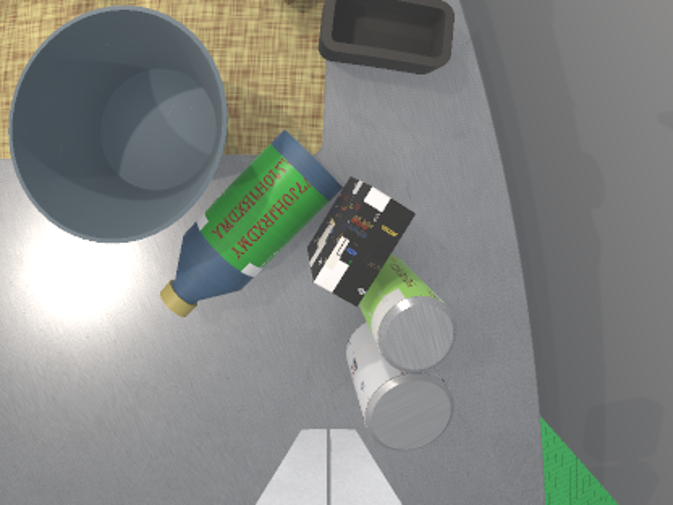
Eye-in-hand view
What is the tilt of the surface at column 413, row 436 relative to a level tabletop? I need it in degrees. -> 0
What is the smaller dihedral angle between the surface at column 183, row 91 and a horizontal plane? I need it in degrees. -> 0
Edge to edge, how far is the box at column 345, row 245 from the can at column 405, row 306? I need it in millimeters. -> 13
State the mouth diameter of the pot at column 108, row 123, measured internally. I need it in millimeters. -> 144
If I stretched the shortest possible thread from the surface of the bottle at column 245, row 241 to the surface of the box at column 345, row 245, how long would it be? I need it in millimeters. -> 5
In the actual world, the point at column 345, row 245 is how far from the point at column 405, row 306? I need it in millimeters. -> 54
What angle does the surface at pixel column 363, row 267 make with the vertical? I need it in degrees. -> 90
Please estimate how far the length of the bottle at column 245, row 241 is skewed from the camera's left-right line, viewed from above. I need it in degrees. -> 44
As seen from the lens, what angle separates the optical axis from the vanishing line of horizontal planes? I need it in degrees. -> 77
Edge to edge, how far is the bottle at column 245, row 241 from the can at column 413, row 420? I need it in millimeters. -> 103
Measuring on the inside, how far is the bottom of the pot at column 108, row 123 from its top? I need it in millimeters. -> 113
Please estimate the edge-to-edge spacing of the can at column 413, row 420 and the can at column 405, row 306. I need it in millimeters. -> 6
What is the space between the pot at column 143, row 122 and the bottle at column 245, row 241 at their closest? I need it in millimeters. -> 18
